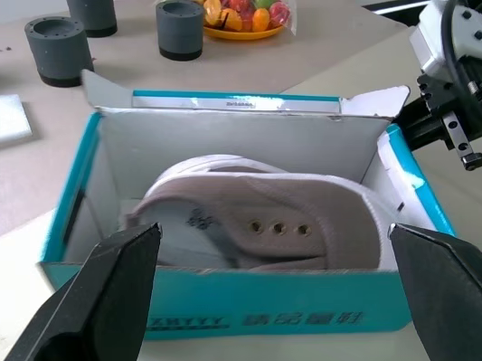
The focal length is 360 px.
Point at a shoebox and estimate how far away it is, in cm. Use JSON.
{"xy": [141, 131], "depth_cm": 23.3}
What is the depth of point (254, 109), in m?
0.24
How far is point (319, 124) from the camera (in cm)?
24.0
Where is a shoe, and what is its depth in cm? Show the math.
Pixel: (256, 221)
Opposite edges: (135, 208), (395, 220)
Size in pixels = √((395 − 135)² + (220 − 208)²) = 260 px
Physical size ≈ 14.6 cm
Depth = focal length × physical size / size in pixels = 360 × 14.6 / 260 = 20.2 cm
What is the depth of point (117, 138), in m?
0.23
